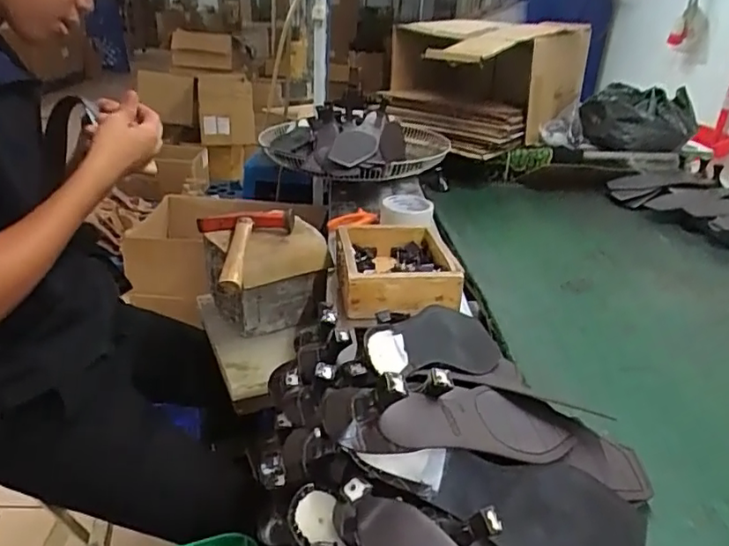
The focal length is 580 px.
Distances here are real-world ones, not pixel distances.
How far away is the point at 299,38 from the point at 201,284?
0.91 meters

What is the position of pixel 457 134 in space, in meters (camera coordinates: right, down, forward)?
(0.256, -0.381, 1.591)

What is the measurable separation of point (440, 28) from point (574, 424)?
60.94 inches

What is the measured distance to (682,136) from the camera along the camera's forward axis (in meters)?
1.65

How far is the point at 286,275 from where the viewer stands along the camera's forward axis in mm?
866

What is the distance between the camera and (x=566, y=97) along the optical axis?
1.76 meters

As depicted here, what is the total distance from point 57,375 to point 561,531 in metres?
0.65

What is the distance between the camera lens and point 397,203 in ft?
3.38

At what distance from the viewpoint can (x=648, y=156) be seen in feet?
5.30

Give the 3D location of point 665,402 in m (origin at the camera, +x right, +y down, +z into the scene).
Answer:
(0.335, 0.145, 0.646)

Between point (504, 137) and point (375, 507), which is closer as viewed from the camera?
point (375, 507)

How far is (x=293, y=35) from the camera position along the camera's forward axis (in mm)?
1816

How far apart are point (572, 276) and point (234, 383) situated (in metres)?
0.57

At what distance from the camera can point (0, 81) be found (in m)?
0.69

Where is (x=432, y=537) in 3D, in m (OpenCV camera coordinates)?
(0.044, 0.171, 0.376)

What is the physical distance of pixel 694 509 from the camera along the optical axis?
20.50 inches

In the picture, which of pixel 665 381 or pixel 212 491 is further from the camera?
pixel 212 491

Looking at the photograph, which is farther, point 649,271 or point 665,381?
point 649,271

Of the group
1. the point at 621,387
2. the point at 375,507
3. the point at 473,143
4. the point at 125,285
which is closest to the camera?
the point at 375,507

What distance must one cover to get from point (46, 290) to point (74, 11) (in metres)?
0.39

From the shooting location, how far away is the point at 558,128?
1676mm

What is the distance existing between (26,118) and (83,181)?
0.18m

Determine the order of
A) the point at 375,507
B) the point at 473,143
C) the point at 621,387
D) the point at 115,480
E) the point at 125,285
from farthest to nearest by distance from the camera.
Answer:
1. the point at 473,143
2. the point at 125,285
3. the point at 115,480
4. the point at 621,387
5. the point at 375,507
